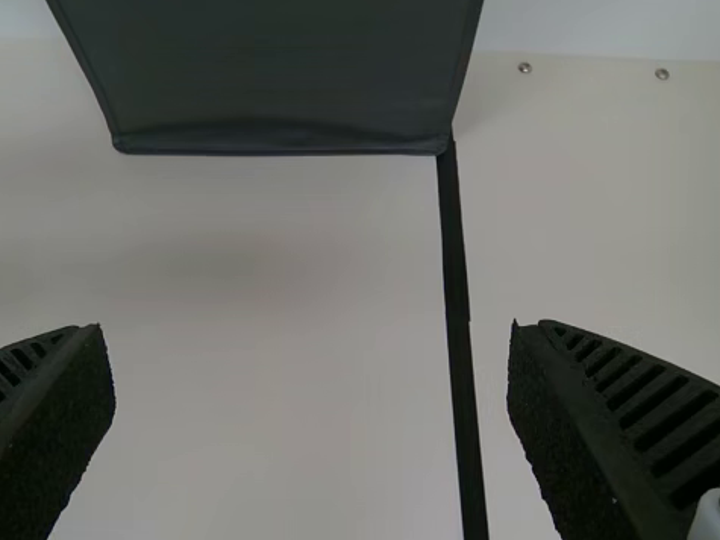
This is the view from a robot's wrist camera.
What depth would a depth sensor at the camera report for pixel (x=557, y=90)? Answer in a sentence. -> I'd estimate 591 millimetres.
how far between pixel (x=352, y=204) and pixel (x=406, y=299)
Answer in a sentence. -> They're about 100 millimetres apart.
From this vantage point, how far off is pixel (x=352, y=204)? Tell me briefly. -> 516 millimetres, roughly.
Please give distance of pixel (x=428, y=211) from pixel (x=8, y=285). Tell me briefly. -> Estimated: 346 millimetres.
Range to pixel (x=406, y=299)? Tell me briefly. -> Looks like 477 millimetres.
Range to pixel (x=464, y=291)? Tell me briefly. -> 483 millimetres from the camera.
